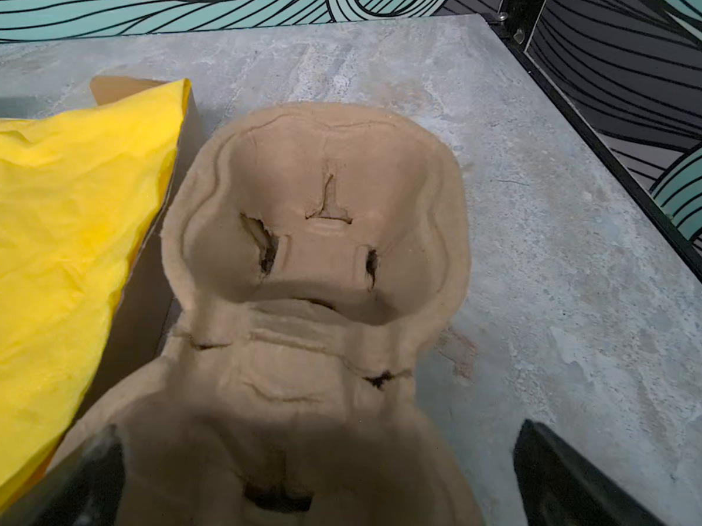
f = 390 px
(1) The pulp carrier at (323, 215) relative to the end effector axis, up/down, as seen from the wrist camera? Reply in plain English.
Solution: In the gripper's own frame, the pulp carrier at (323, 215)'s up/down displacement from the approach line is 0.5 centimeters up.
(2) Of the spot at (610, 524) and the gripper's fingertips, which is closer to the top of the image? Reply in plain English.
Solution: The gripper's fingertips are closer to the top edge than the spot at (610, 524).
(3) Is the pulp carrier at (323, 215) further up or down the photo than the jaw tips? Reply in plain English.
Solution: In the photo, the pulp carrier at (323, 215) appears further up.
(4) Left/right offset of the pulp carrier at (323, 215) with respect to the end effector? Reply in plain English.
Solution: Compared with the fingertips, the pulp carrier at (323, 215) sits off to the side by 0.4 centimeters right.
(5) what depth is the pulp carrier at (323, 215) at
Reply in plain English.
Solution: Seen from the camera, the pulp carrier at (323, 215) lies at a depth of 19.3 centimeters.
